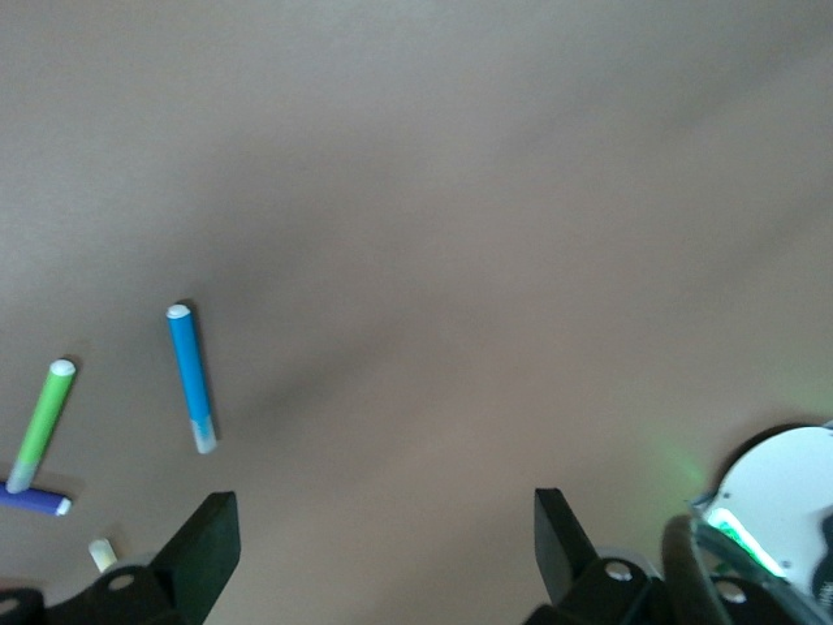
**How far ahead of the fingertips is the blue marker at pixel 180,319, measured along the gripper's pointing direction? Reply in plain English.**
Depth-wise, along the approach, the blue marker at pixel 180,319 lies in front of the fingers by 8.0 in.

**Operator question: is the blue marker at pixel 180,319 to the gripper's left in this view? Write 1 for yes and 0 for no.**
1

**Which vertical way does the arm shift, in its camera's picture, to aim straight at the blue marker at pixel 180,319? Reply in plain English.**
In my own camera frame, to point at the blue marker at pixel 180,319 I have to go up.

